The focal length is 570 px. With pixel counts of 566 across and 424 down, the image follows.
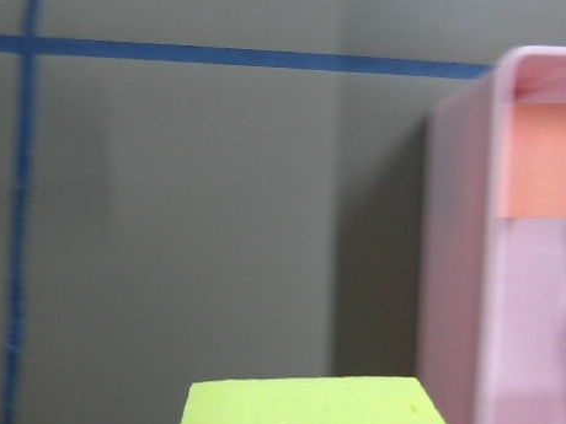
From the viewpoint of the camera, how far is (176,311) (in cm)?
34.2

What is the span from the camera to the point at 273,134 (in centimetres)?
34.5

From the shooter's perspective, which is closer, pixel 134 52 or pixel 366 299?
pixel 134 52

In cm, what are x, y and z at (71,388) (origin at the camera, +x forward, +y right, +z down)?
(33.4, -12.4, 10.5)

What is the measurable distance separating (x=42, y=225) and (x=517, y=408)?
0.316m

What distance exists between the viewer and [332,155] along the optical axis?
0.350 m

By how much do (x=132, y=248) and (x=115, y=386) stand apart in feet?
0.272

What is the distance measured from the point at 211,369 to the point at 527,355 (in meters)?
0.202

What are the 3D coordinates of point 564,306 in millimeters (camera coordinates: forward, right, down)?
(371, 181, 61)

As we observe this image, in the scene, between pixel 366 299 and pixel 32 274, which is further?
pixel 366 299

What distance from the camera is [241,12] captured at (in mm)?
340

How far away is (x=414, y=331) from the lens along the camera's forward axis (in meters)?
0.360

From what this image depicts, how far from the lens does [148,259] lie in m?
0.338

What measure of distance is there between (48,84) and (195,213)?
0.112m

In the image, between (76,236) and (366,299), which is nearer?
(76,236)

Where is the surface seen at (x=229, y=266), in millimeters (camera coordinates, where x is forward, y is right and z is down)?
(344, -32, 33)

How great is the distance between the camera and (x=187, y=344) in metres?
0.343

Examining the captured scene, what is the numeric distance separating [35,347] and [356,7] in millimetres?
278

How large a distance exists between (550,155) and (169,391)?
0.255m

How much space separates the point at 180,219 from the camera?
340 millimetres

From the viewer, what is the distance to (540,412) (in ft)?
1.220
